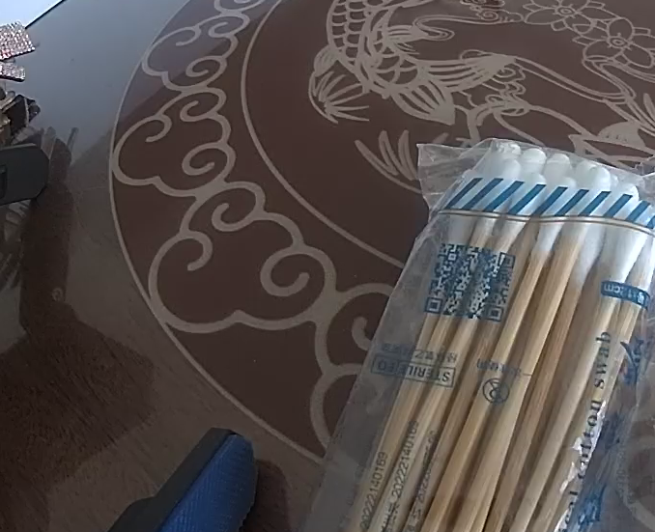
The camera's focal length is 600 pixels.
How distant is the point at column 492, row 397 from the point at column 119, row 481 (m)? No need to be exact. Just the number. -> 0.09
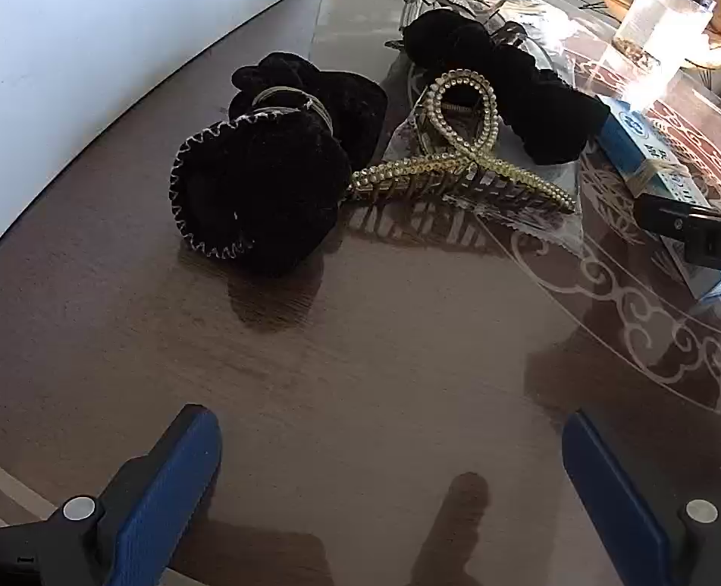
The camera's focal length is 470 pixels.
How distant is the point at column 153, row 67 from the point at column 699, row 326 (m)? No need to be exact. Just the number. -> 0.30
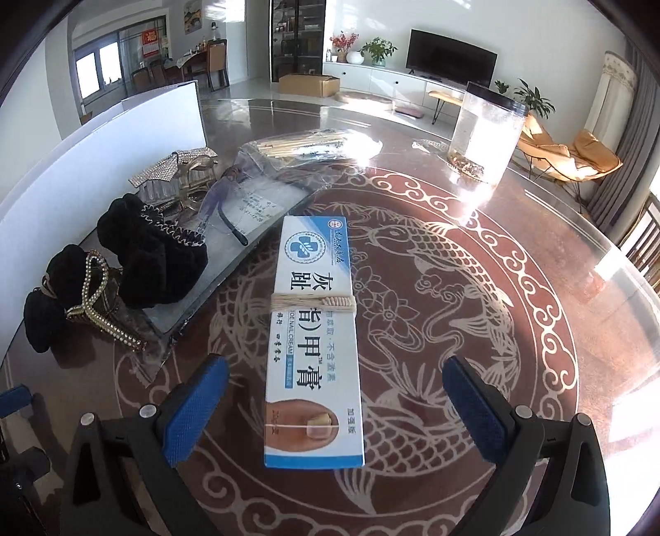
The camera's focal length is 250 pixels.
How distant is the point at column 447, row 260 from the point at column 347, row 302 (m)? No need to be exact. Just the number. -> 0.10
